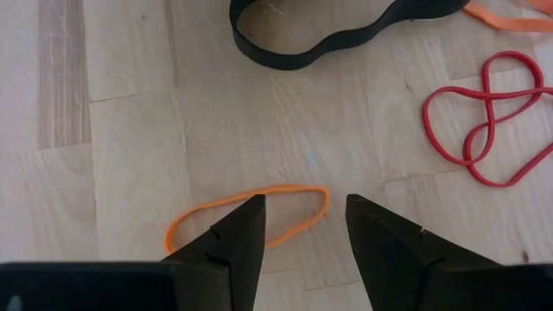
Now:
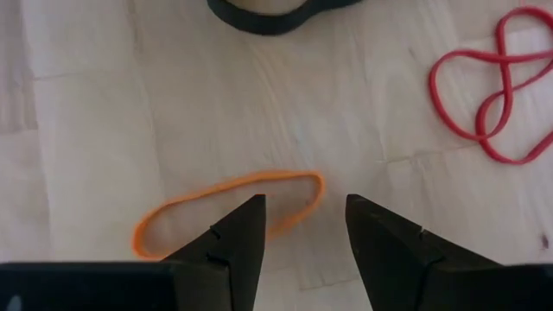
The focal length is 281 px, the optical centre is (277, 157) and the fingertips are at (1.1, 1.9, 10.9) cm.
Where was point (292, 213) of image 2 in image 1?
[300, 222]
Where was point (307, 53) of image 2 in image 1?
[318, 86]
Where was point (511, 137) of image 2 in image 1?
[496, 163]
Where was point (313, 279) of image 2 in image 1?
[316, 280]
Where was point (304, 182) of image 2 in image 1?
[311, 196]
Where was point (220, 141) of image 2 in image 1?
[241, 157]
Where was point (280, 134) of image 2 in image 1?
[292, 153]
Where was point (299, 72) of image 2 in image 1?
[310, 101]
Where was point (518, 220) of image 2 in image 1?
[502, 237]
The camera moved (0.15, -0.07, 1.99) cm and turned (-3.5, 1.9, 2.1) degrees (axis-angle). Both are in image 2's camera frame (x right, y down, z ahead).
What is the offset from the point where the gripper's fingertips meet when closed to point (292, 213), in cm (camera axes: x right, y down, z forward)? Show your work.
Same point in image 1: (300, 222)
Lens distortion: small
With the camera's turn undone = (300, 222) rotated by (3.5, -1.9, -2.1) degrees = (292, 203)
Disparity in y = 203 - 213 = -10 px
Pixels from centre = 203 - 157 = 46 px
Depth = (focal length · move down - pixels from centre · move ahead) / disparity = (281 · (-0.07) - 46 · 1.99) / (-10) = (-19.67 - 91.54) / (-10) = -111.21 / (-10) = 11.1 cm
Right of the camera = (x - centre x) · depth / focal length = (292 - 277) · 11.1 / 281 = 0.6 cm
Down from the camera = (y - centre y) · depth / focal length = (213 - 157) · 11.1 / 281 = 2.2 cm
From the fingertips = (right, down, depth) - fingertips = (0.6, 2.2, 11.1) - (1.1, 1.9, 10.9) = (-0.5, 0.3, 0.2) cm
If I closed now, would that point be between the fingertips? yes
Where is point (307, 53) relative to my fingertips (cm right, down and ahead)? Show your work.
Same point in image 1: (318, 86)
Lens distortion: small
With the camera's turn undone = (318, 86) rotated by (3.5, -1.9, -2.1) degrees = (306, 66)
Disparity in y = 66 - 53 = 13 px
Pixels from centre = 66 - 157 = -91 px
Depth = (focal length · move down - pixels from centre · move ahead) / disparity = (281 · (-0.07) - (-91) · 1.99) / 13 = (-19.67 - (-181.09)) / 13 = 161.42 / 13 = 12.4 cm
Right of the camera = (x - centre x) · depth / focal length = (307 - 277) · 12.4 / 281 = 1.3 cm
Down from the camera = (y - centre y) · depth / focal length = (53 - 157) · 12.4 / 281 = -4.6 cm
From the fingertips = (right, down, depth) - fingertips = (1.3, -4.6, 12.4) - (1.1, 1.9, 10.9) = (0.2, -6.5, 1.5) cm
If I closed now, would that point be between the fingertips? no
